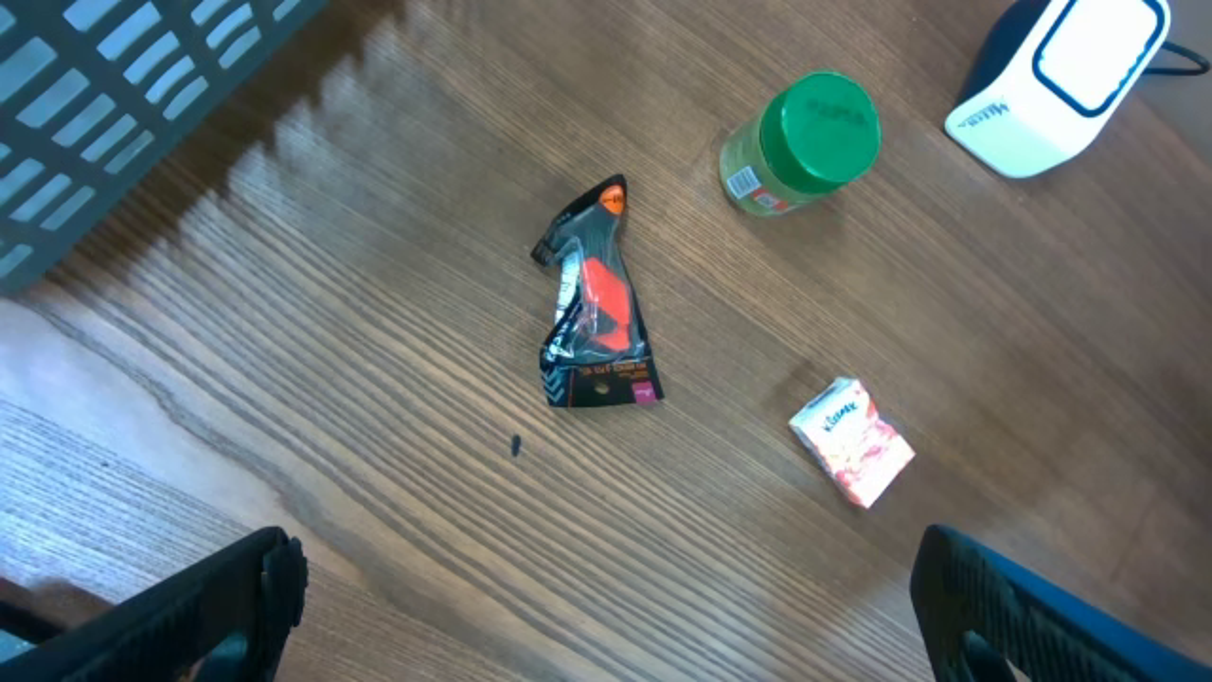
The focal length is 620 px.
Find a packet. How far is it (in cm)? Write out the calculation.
Position in the image: (595, 357)
Edges: (570, 204), (605, 404)
Size in pixels = √((605 − 570)² + (404 − 204)²) = 203 px
Physical size ≈ 12.2 cm
Depth = focal length × physical size ÷ size in pixels = 620 × 12.2 ÷ 203 = 37.3 cm
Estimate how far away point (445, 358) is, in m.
0.37
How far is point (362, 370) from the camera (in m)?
0.35
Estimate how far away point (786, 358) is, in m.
0.43
